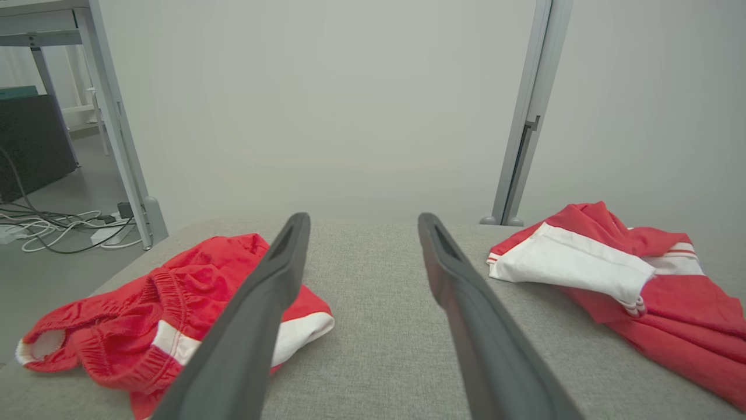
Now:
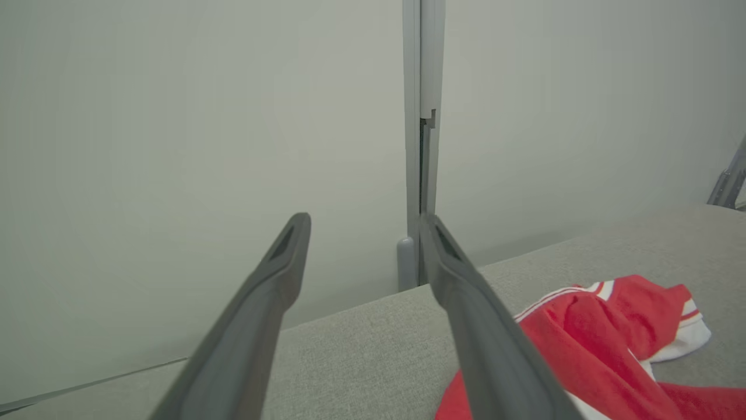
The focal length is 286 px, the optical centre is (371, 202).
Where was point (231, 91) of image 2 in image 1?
[400, 78]
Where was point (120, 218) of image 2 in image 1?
[309, 144]
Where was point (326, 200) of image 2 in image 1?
[437, 166]
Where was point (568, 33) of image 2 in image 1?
[672, 75]
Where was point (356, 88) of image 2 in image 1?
[482, 89]
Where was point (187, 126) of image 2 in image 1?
[367, 95]
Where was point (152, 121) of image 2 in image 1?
[349, 88]
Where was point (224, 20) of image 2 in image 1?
[410, 34]
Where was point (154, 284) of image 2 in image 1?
[310, 195]
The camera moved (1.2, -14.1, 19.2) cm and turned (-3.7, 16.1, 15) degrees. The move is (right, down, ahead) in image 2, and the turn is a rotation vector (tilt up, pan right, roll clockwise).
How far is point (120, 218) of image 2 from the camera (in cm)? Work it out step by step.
Match in image 1: (309, 144)
Lens distortion: too large to triangulate
Depth by eye ≈ 43.4 cm
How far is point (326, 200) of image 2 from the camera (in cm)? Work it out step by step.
Match in image 1: (437, 166)
Lens distortion: small
With the camera's turn undone = (437, 166) rotated by (3.7, -16.1, -15) degrees = (343, 143)
Shift in y = 143 − 200 = -57 px
Pixels from centre = 143 − 202 = -59 px
Depth = (focal length × move down − pixels from centre × move ahead) ÷ shift = (286 × (-14.1) − (-59) × 19.2) ÷ (-57) = (-4032.6 − (-1132.8)) ÷ (-57) = -2899.8 ÷ (-57) = 50.9 cm
